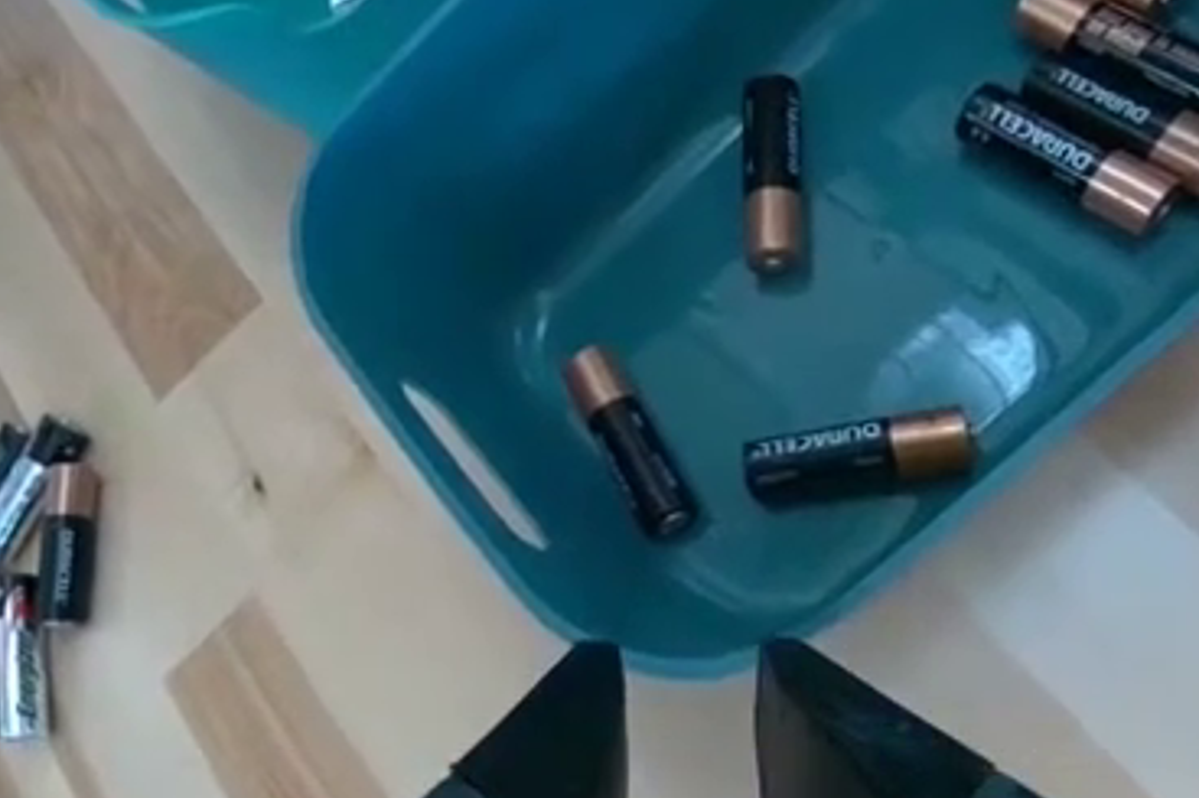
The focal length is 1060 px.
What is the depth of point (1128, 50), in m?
0.23
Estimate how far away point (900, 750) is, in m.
0.08
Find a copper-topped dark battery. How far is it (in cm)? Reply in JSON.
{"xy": [607, 402], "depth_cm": 25.6}
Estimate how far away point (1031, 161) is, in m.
0.24
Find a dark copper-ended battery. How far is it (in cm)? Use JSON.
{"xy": [1106, 177], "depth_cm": 22.5}
